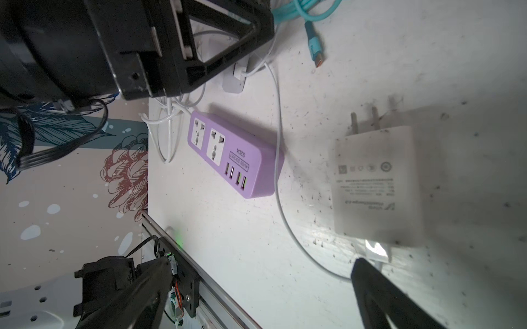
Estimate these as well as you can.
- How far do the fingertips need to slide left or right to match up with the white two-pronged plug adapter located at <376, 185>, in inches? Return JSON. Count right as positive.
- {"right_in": 2.6}
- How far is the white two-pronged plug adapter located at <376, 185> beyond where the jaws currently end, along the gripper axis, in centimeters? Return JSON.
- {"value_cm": 2.5}
